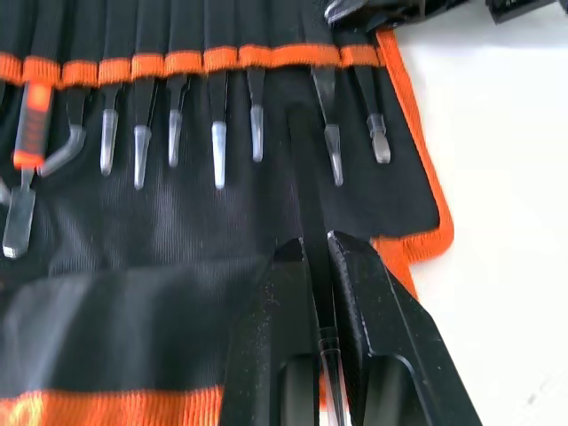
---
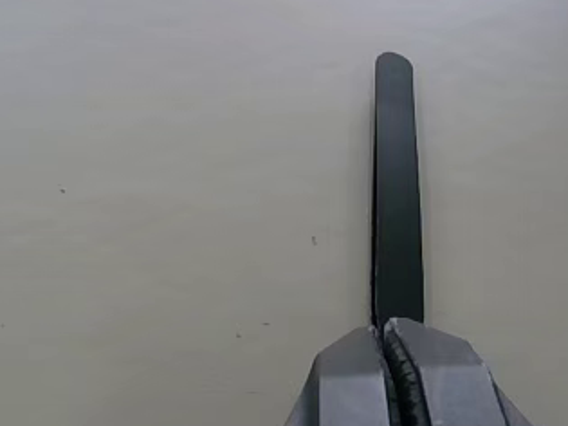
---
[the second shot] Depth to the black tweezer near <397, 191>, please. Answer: Maybe 12.4cm.
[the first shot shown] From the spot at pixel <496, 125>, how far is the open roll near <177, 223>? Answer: I get 13.8cm.
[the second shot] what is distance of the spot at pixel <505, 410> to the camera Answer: Somewhere near 7.1cm.
